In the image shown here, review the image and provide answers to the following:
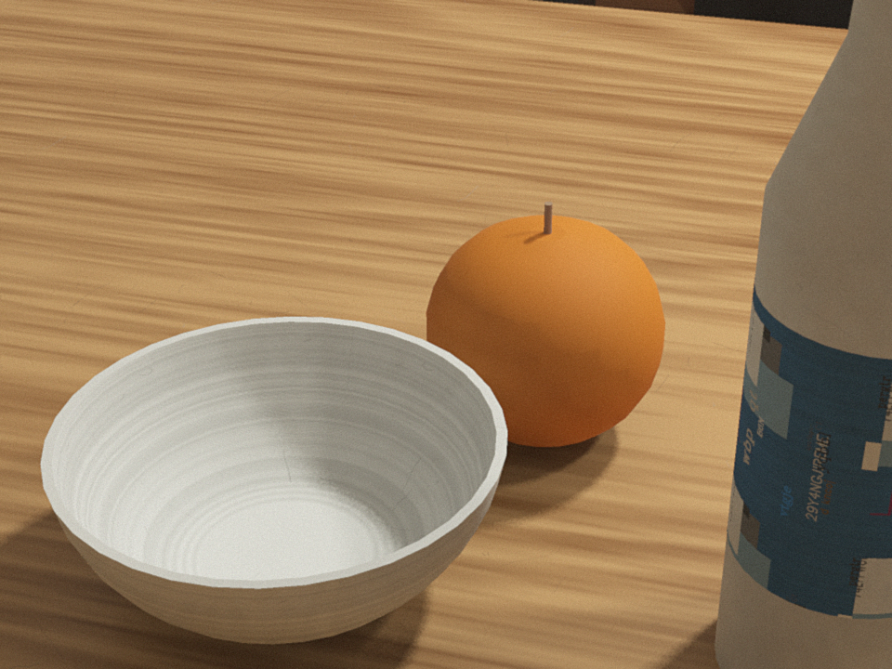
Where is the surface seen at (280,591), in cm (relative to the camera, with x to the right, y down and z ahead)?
(-4.1, 6.3, 39.2)

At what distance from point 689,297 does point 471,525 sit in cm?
20.9

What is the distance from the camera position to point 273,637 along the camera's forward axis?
41.2cm

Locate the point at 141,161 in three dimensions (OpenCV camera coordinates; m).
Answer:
(-0.134, -0.077, 0.704)

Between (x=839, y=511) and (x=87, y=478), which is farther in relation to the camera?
(x=87, y=478)

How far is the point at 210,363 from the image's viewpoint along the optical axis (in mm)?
495

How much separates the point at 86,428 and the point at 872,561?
0.734 ft

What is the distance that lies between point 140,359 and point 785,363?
8.07 inches

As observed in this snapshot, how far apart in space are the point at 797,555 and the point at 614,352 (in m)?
0.112

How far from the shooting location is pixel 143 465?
1.573 ft

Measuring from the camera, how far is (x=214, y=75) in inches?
30.98

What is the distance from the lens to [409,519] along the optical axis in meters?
0.475

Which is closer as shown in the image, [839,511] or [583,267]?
[839,511]

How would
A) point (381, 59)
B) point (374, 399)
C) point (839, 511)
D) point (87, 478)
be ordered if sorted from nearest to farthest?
point (839, 511) → point (87, 478) → point (374, 399) → point (381, 59)

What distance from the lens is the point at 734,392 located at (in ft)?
1.790

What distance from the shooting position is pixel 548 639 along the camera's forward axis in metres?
0.442

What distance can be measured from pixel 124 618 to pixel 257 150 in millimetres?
309

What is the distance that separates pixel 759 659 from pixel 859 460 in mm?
72

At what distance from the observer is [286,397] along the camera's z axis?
19.75 inches

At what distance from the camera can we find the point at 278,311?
593 millimetres

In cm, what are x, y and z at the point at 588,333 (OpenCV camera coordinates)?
(4.3, 0.0, 47.7)

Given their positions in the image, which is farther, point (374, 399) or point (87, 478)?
point (374, 399)

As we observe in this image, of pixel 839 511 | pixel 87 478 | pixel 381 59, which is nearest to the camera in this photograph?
pixel 839 511
